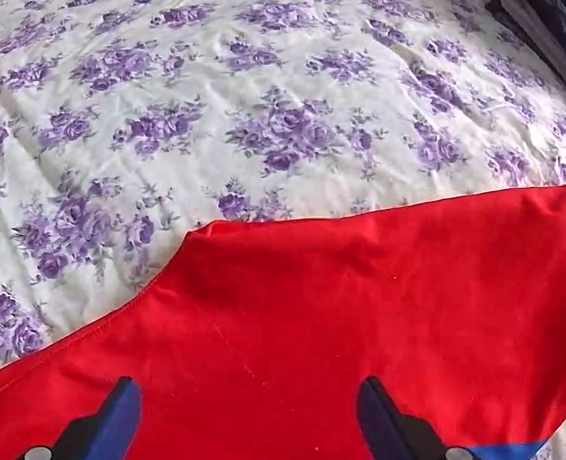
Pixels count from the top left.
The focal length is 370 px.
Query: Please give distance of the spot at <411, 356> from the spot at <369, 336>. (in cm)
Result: 2.6 cm
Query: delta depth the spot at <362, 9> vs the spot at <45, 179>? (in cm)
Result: 14.3 cm
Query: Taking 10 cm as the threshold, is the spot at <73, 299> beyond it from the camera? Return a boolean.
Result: true
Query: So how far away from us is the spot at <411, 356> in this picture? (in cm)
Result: 18.4 cm
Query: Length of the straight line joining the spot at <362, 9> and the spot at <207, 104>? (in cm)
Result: 23.6 cm
